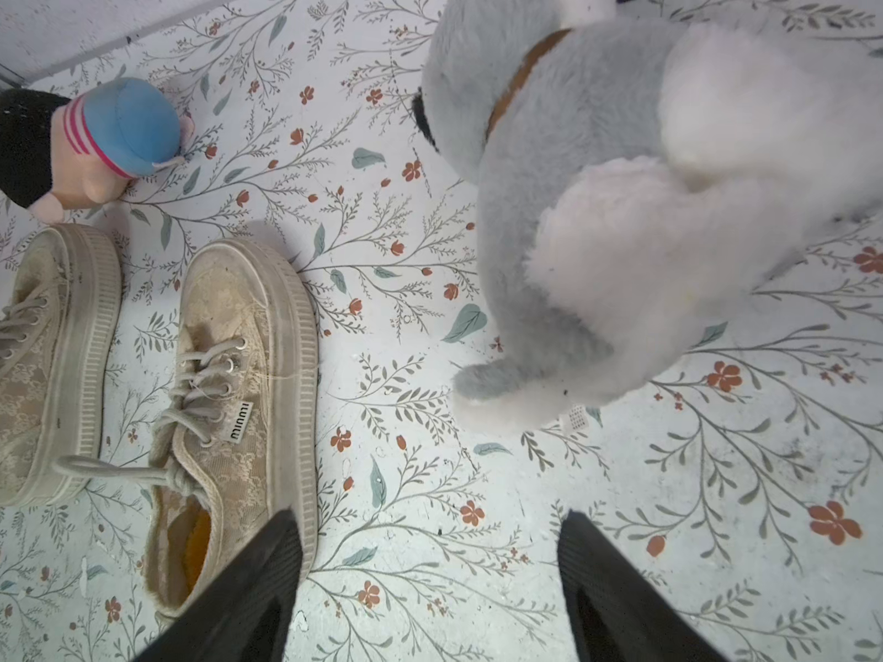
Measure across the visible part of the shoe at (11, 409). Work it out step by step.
Physical size ≈ 21.1 cm
Edges: (7, 504), (19, 262)
Size in the image = √((19 - 7)² + (504 - 262)²) = 242 px
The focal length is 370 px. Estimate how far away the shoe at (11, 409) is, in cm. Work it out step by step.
Depth = focal length · physical size / size in the image = 370 · 21.1 / 242 = 32.3 cm
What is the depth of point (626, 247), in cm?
12.0
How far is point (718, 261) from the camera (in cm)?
11.1
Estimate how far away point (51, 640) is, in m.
0.333
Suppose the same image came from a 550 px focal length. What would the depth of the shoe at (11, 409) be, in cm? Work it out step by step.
Depth = focal length · physical size / size in the image = 550 · 21.1 / 242 = 48.0 cm
